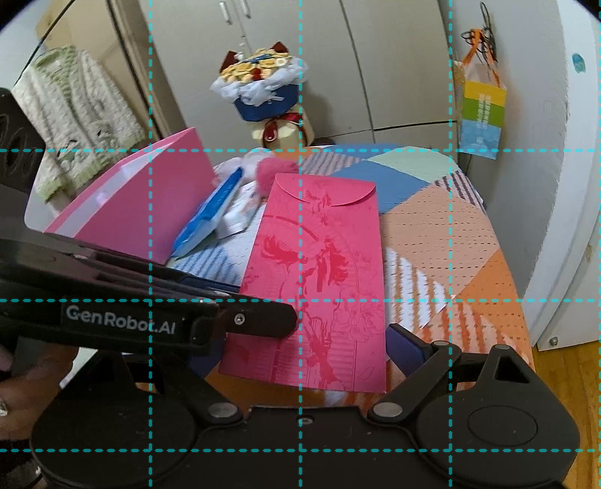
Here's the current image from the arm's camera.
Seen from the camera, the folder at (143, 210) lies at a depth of 278 millimetres.
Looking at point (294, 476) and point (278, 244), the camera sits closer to point (294, 476).
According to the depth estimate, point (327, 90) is 866 millimetres from the camera.
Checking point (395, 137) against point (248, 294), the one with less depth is point (248, 294).
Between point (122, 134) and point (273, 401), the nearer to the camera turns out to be point (273, 401).
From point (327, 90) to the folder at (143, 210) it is 861 millimetres.
